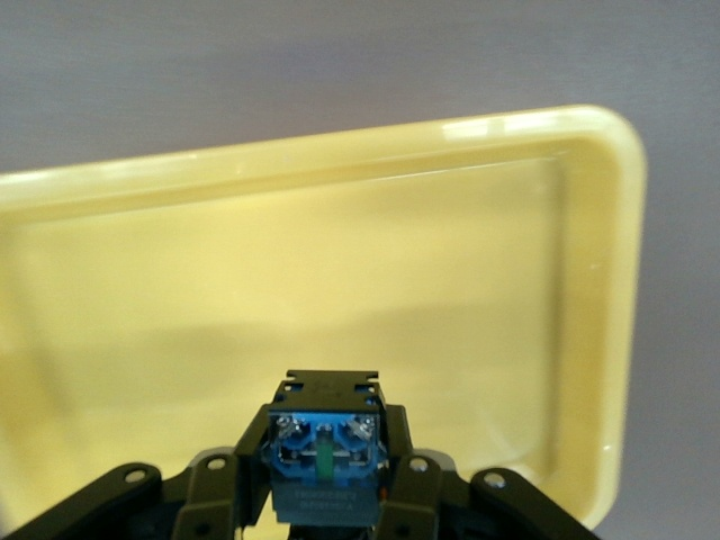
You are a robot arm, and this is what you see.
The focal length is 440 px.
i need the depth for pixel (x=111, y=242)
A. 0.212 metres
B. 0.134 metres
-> A
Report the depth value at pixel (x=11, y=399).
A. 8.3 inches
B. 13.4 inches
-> A
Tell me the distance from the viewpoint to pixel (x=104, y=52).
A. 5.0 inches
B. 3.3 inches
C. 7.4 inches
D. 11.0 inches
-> C
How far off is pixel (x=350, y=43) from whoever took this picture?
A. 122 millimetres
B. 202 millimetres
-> B
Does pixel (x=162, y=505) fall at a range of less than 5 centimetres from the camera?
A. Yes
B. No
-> B
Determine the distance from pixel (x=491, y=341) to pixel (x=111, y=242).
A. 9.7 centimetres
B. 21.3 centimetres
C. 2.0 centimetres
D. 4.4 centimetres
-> B
